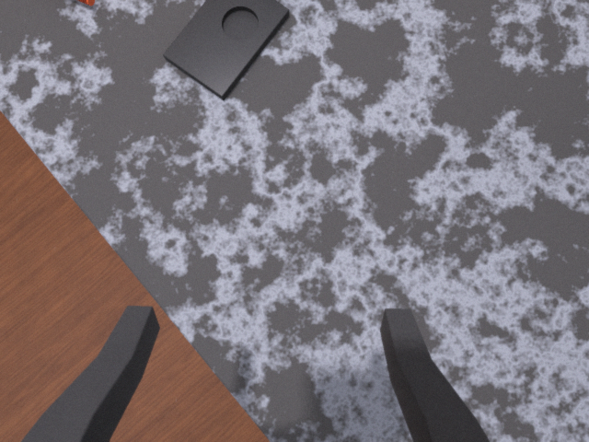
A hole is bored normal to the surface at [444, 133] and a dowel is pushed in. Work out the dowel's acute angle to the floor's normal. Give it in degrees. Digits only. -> 0
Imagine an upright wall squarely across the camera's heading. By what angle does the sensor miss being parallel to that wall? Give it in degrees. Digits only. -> 84
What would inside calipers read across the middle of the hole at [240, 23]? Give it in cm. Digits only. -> 3
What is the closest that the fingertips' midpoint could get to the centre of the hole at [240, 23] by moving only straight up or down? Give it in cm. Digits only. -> 23
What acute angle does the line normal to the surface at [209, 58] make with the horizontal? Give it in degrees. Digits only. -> 90
